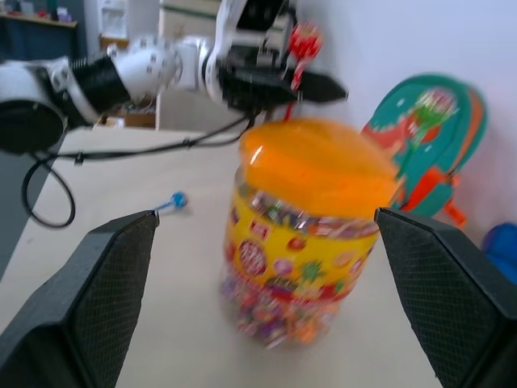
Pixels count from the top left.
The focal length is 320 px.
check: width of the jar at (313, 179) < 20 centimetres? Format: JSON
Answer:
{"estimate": true}
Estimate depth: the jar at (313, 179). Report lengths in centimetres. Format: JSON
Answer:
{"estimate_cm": 23.5}
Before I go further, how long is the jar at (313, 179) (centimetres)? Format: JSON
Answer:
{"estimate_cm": 22.5}
